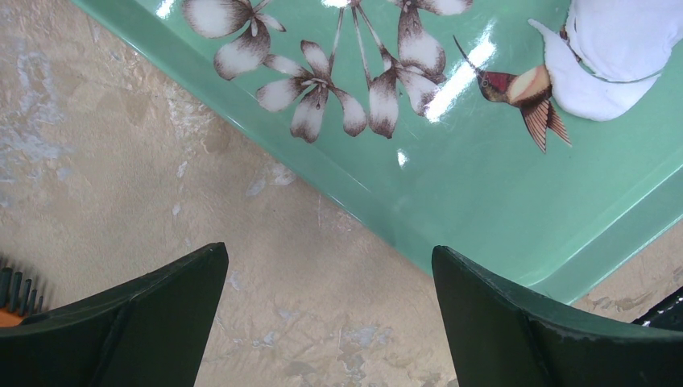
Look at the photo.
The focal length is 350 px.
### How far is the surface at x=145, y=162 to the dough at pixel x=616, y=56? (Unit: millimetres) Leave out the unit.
230

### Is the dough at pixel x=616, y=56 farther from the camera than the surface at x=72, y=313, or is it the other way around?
dough at pixel x=616, y=56

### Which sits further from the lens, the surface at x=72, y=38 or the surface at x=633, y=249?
surface at x=633, y=249

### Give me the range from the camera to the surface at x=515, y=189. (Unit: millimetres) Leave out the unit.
188

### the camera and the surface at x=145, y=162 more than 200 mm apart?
no

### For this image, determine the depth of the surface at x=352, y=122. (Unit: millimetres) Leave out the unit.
165

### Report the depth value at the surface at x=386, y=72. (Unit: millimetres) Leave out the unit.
158

